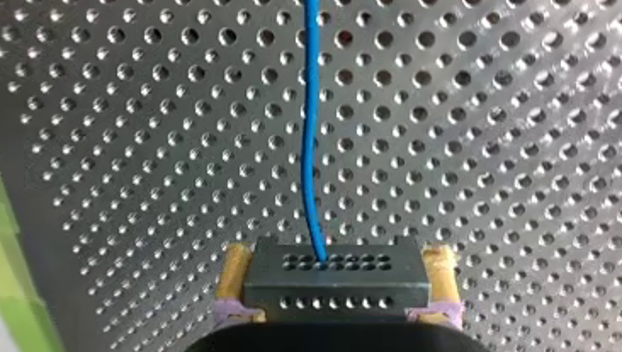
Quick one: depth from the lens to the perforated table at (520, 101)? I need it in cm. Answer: About 26.4 cm
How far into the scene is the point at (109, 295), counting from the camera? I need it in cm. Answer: About 38.8 cm
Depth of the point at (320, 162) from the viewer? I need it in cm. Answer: About 29.8 cm
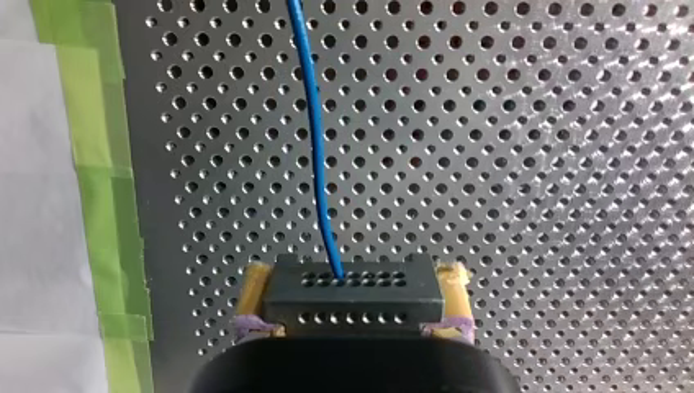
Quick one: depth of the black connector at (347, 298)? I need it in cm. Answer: About 11.4 cm
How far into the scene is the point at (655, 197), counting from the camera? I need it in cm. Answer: About 36.3 cm
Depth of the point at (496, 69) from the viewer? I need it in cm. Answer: About 32.2 cm
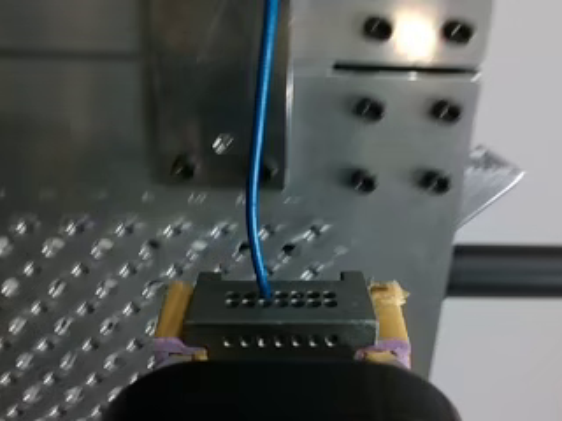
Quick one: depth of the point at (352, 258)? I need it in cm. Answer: About 23.3 cm
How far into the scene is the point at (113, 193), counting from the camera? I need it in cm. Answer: About 21.6 cm
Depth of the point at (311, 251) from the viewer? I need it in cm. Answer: About 23.1 cm
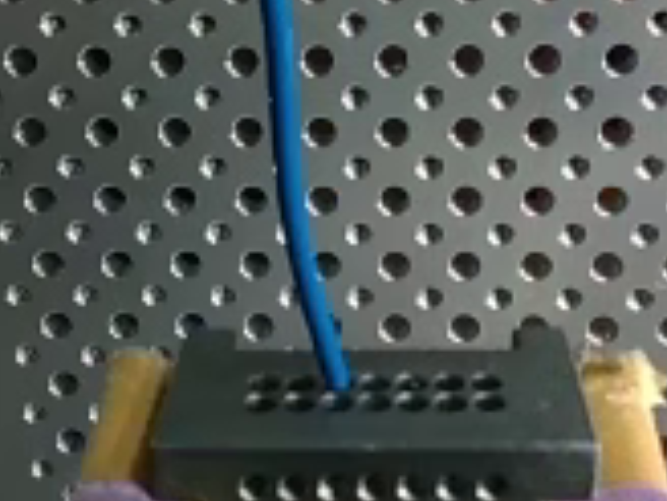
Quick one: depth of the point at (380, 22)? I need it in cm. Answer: About 31.9 cm
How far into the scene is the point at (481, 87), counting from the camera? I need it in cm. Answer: About 32.5 cm
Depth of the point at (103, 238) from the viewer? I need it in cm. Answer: About 35.0 cm
